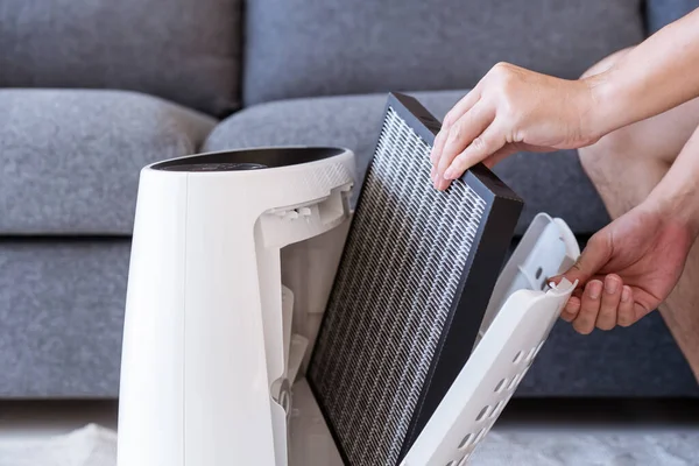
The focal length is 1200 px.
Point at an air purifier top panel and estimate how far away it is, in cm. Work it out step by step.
Location: (249, 159)
Edge pixels: (152, 166), (345, 149)
Apparent size = √((345 - 152)² + (166 - 149)²) = 194 px
Physical size ≈ 21.0 cm
Depth = focal length · physical size / apparent size = 1200 · 21.0 / 194 = 129.9 cm
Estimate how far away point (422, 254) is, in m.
1.177
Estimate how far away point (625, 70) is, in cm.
116.3
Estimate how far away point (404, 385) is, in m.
1.168
